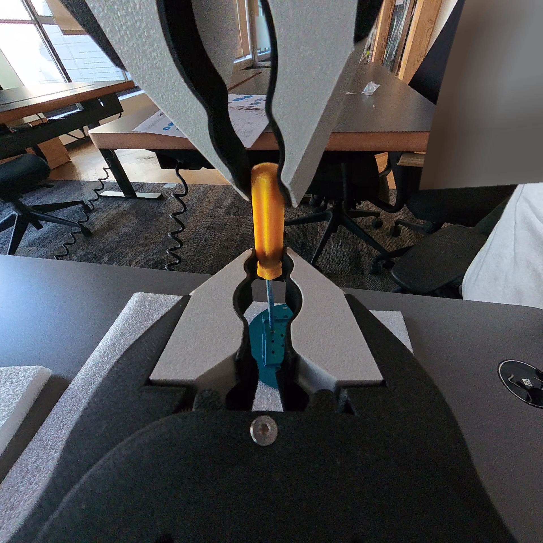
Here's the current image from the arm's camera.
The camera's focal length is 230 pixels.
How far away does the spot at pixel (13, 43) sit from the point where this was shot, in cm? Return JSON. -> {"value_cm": 260.5}
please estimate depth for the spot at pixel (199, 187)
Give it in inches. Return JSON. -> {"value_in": 79.5}
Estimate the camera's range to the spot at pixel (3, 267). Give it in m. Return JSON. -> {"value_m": 0.308}
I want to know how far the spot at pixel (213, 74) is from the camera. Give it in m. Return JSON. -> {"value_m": 0.076}
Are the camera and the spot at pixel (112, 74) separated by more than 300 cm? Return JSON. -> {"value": true}
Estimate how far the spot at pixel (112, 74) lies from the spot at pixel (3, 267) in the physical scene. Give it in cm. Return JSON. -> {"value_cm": 522.5}
